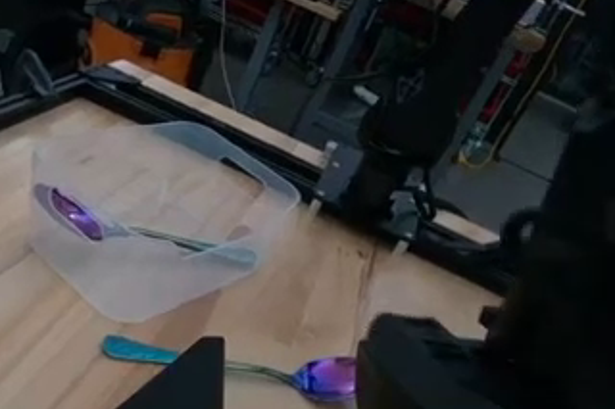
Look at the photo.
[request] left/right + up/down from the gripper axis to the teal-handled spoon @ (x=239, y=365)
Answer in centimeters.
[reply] 1.4 to the left, 16.7 down
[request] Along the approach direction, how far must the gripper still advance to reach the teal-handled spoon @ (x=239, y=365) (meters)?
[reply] 0.304
